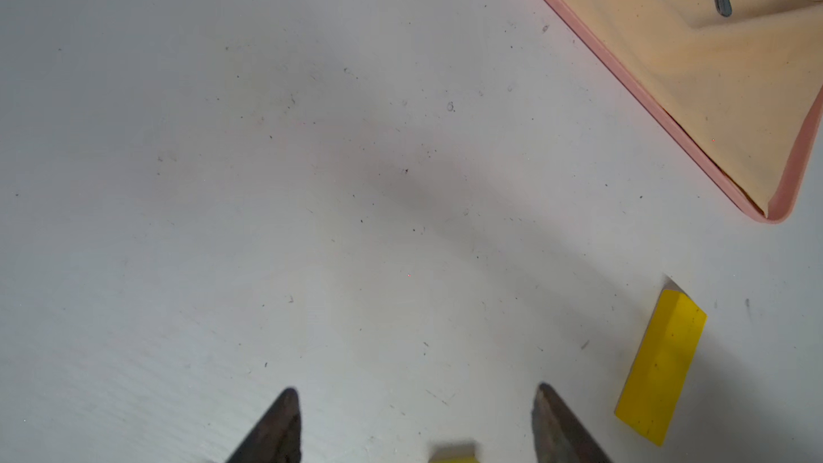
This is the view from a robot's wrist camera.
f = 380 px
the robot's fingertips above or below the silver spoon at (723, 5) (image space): below
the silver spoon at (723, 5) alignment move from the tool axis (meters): right 0.26, up 0.07
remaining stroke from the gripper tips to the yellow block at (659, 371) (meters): 0.11
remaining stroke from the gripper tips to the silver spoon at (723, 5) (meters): 0.28
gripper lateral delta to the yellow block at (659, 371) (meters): right 0.16
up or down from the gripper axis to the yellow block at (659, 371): down
